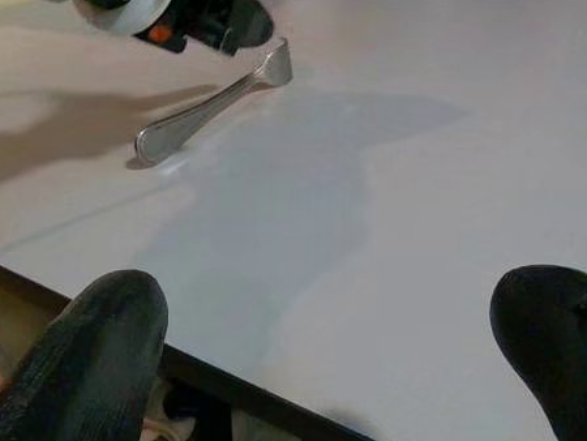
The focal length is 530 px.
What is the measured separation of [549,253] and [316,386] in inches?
4.30

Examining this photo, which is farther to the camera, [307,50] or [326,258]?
[307,50]

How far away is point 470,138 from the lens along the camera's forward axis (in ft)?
0.95

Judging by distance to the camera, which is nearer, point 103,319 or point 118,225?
point 103,319

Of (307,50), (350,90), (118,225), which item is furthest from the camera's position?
(307,50)

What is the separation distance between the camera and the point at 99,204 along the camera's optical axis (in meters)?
0.27

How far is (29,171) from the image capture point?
0.996 feet

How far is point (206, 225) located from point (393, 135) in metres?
0.12

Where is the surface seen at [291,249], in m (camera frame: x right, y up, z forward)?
(-0.001, -0.013, 0.224)

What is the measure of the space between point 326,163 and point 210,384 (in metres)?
0.14

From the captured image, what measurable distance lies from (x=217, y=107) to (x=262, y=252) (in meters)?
0.15

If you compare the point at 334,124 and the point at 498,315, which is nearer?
the point at 498,315

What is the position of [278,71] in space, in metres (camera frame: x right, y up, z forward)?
(-0.011, 0.109, 0.390)

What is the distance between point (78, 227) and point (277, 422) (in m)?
0.14

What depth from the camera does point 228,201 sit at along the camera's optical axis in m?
0.26

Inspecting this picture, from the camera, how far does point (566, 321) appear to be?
0.08 meters

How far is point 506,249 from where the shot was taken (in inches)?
8.27

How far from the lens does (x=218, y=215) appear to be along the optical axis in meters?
0.25

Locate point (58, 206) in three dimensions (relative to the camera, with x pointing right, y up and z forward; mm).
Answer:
(-121, 7, 270)

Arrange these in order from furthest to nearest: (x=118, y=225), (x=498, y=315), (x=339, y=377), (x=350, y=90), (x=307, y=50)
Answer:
(x=307, y=50) > (x=350, y=90) > (x=118, y=225) > (x=339, y=377) > (x=498, y=315)

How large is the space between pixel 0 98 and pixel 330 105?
0.823ft

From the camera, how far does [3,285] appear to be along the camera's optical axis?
232 millimetres

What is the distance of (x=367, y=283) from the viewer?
0.20 m
